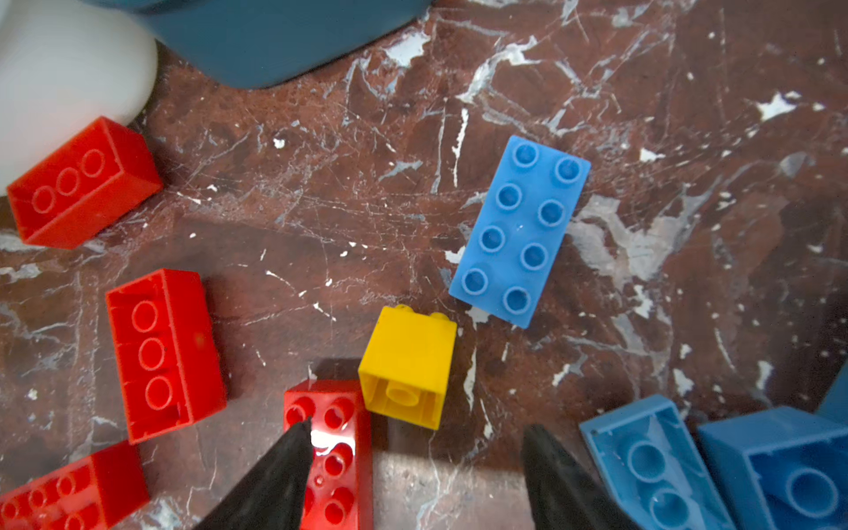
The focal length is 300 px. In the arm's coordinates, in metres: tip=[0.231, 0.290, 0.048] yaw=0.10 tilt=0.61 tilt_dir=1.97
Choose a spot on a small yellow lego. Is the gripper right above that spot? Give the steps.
Small yellow lego: pixel (404, 367)
Going straight down, the gripper lands at: (422, 408)
Offset right in the picture ≈ -0.004 m
Offset up in the picture ≈ 0.018 m
Picture right, in the arm's axes = (cos(yaw), sin(yaw)) = (cos(0.10), sin(0.10)) = (0.995, 0.100)
Picture up, in the arm's axes = (-sin(yaw), cos(yaw)) = (-0.100, 0.995)
Move = offset right · picture right + offset up · picture up = -0.004 · (0.995, 0.100) + 0.018 · (-0.100, 0.995) = (-0.006, 0.018) m
New position = tip + move = (0.231, 0.290) + (-0.006, 0.018) = (0.225, 0.308) m
Distance to move = √((-0.006)² + 0.018²) = 0.019 m
Lined up (within 0.02 m)? 0.019 < 0.02, so yes
